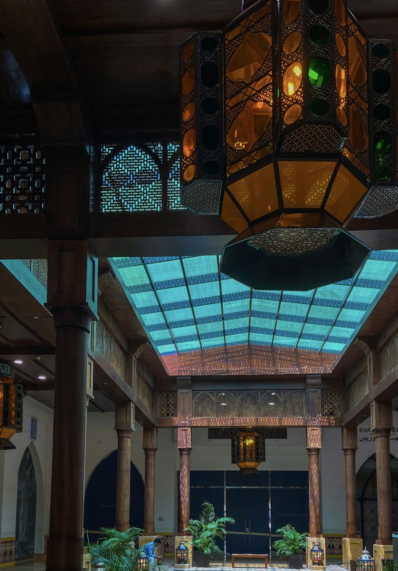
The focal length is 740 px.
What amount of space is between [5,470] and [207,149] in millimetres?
17409

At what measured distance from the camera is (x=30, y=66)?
19.8 ft

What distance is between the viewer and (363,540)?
943 inches

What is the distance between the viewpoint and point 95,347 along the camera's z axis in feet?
39.3

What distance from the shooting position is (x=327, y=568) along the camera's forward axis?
1941cm

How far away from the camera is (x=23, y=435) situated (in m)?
20.5

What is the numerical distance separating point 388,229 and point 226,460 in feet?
63.8

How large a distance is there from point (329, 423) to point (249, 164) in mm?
17336

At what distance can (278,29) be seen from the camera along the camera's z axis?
3.26 metres

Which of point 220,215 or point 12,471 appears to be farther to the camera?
point 12,471

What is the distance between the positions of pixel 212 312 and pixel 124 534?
584cm

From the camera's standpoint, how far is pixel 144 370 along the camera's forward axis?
18410 mm

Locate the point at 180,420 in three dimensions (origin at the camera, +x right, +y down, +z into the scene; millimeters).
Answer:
(-492, 3644, 19855)

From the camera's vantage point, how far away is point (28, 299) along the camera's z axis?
9924 millimetres

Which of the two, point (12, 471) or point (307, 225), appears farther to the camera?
point (12, 471)

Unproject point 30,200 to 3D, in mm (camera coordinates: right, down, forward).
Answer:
(-1582, -792, 6939)

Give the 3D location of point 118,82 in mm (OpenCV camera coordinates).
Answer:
(-718, -1810, 6632)

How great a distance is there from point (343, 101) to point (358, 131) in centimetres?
22

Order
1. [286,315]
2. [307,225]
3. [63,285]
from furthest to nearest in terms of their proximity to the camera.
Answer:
[286,315] > [63,285] > [307,225]

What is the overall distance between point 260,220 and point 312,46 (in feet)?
2.54

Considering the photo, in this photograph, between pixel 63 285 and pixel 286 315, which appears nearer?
pixel 63 285

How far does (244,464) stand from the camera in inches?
774

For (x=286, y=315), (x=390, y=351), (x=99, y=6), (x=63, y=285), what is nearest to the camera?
(x=99, y=6)
